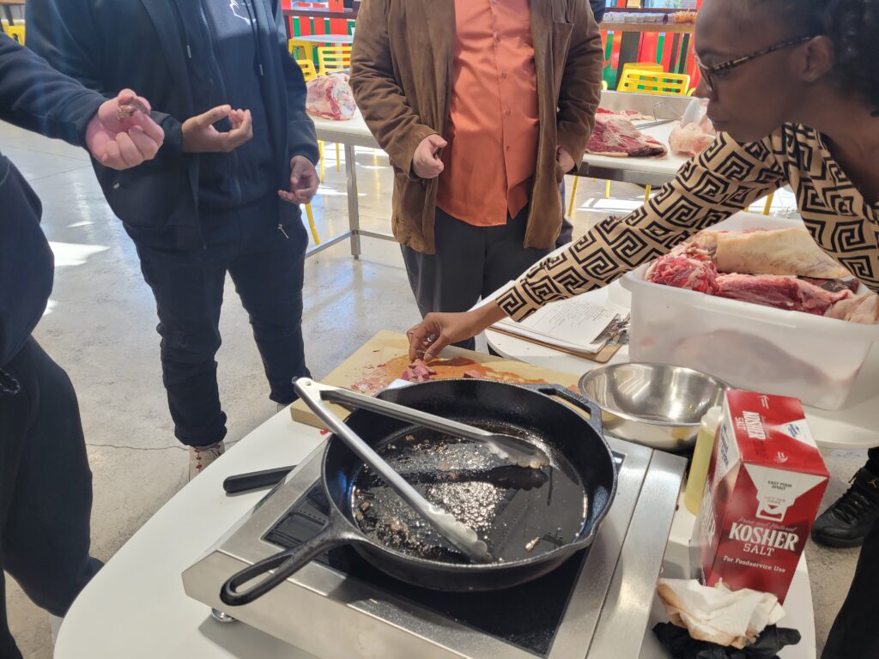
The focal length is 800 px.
From the viewpoint of this photo, the raw beef cut at (777, 292) is 140.6 cm away.
Taking depth into account, the metal tongs at (381, 468) and the raw beef cut at (777, 292) are 88.6 cm apart.
Comparing the morton salt box at (759, 495) with the stainless steel bowl at (653, 402), the object at greater depth is the stainless steel bowl.
